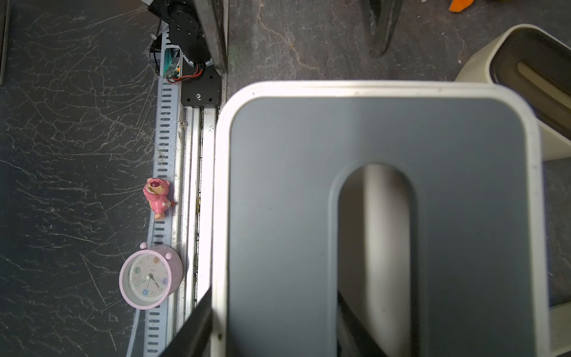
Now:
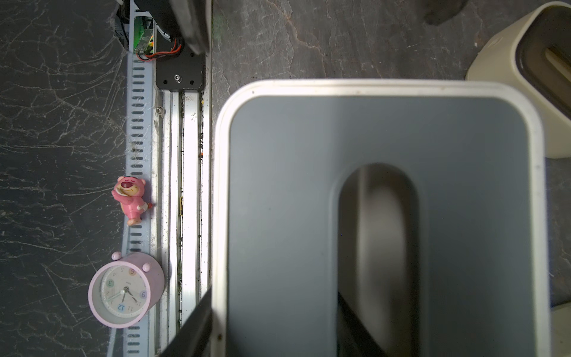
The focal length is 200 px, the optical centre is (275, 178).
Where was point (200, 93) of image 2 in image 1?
[217, 108]
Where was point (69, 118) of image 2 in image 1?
[109, 131]
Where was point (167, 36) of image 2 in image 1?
[191, 63]
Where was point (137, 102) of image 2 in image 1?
[165, 117]
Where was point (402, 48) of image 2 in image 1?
[392, 67]
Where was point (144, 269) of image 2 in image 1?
[167, 257]
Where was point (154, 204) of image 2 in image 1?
[176, 203]
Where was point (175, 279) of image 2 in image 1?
[191, 270]
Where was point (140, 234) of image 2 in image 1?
[163, 229]
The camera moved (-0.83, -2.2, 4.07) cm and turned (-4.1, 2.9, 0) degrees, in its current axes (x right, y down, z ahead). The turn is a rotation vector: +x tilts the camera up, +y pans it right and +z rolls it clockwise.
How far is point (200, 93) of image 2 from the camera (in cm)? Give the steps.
In image 1: (217, 108)
Lens distortion: small
Without the rotation = (217, 108) rotated by (4.1, -2.9, 0) degrees = (204, 90)
Shift in x = 204 - 200 = 4 px, too small to triangulate
Depth: about 31.8 cm
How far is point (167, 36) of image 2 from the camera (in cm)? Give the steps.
In image 1: (191, 63)
Lens distortion: small, but non-square pixels can throw off triangulation
Depth: about 29.7 cm
